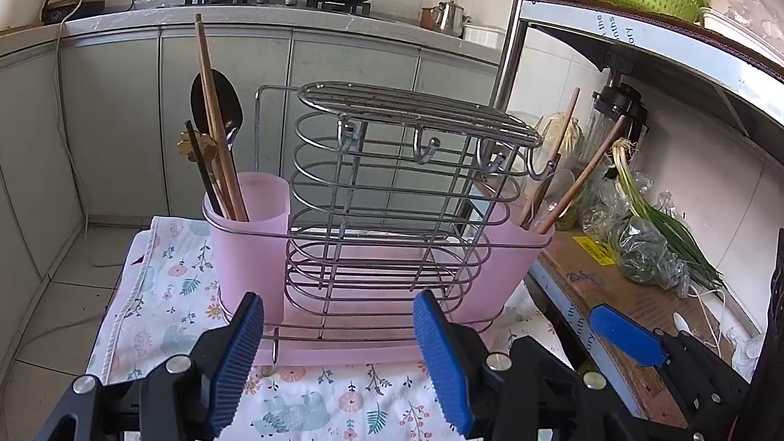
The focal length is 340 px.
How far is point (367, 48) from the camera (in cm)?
92.3
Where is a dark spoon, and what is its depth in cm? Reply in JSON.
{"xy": [228, 101], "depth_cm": 21.3}
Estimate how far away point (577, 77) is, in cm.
75.4
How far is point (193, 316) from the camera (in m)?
0.32
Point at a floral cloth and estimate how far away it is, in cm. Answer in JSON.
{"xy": [333, 434], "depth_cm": 23.9}
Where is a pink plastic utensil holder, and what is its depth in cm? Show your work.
Pixel: (255, 257)
Opposite edges: (211, 247), (285, 252)
Apparent span = √((285 − 211)² + (252 − 247)²) = 74 px
True span ≈ 5.3 cm
Depth = focal length × true span / apparent span = 340 × 5.3 / 74 = 24.4 cm
